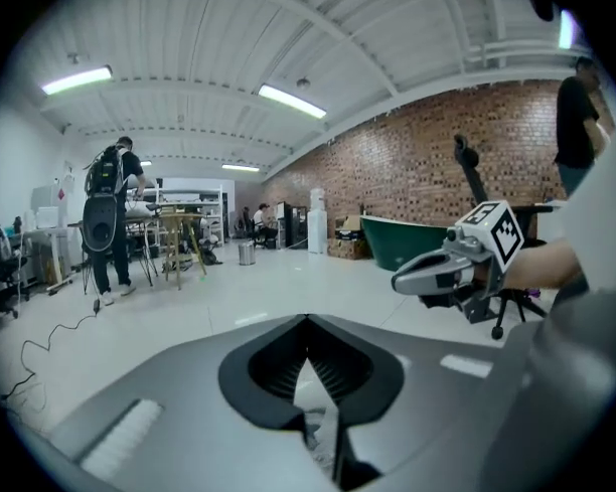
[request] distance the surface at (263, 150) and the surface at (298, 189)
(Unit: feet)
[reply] 5.7 feet
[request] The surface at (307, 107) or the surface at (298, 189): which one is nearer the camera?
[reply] The surface at (307, 107)
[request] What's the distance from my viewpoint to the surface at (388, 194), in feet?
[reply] 7.1 feet
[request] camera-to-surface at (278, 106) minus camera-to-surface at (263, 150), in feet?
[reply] -6.2 feet
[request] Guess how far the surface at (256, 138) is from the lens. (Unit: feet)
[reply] 11.0 feet
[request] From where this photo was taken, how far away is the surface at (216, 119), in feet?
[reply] 7.7 feet
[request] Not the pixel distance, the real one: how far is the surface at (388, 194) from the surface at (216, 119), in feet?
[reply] 12.1 feet
